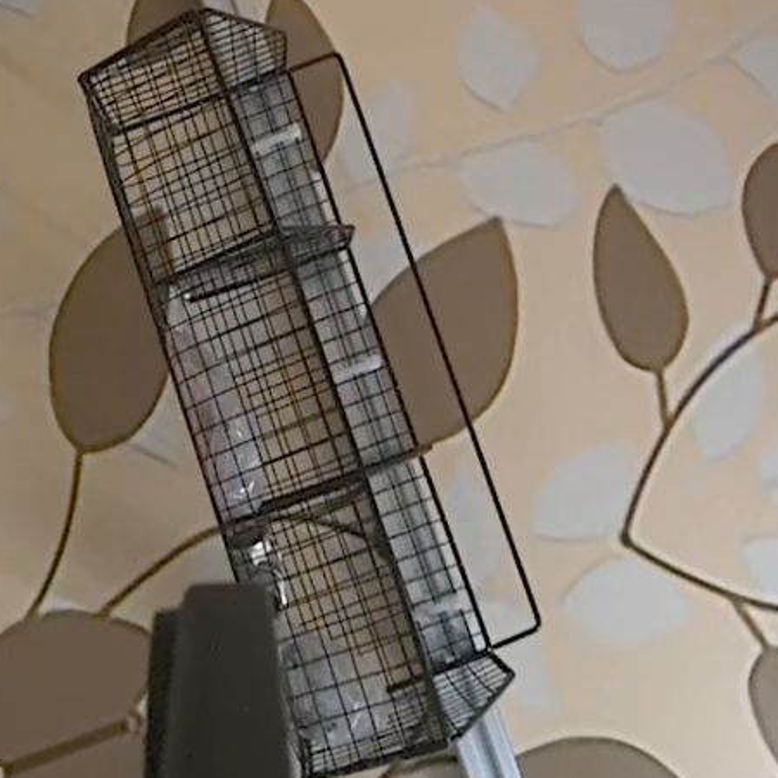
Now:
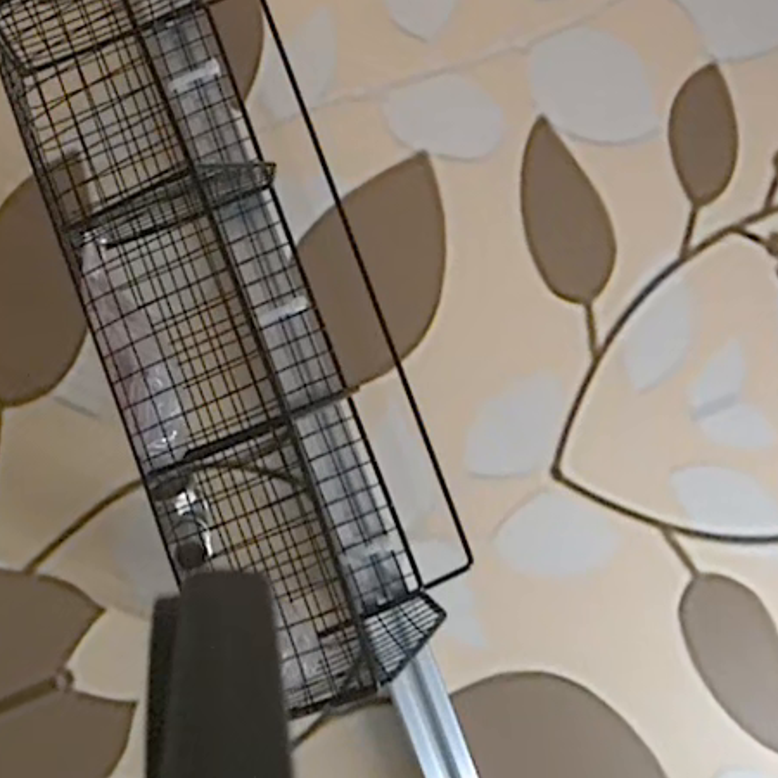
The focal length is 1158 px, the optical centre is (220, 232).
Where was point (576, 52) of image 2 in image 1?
[650, 124]
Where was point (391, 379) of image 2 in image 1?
[462, 439]
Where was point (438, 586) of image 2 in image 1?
[506, 647]
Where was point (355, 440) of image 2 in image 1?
[425, 498]
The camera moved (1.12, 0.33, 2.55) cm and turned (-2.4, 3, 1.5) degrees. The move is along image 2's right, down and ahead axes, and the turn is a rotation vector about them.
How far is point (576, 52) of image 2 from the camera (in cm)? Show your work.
In image 1: (650, 124)
Lens distortion: small, but non-square pixels can throw off triangulation
Estimated depth ≈ 73.7 cm
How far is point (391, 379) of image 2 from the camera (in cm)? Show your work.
In image 1: (462, 439)
Lens distortion: small, but non-square pixels can throw off triangulation
Estimated depth ≈ 70.8 cm
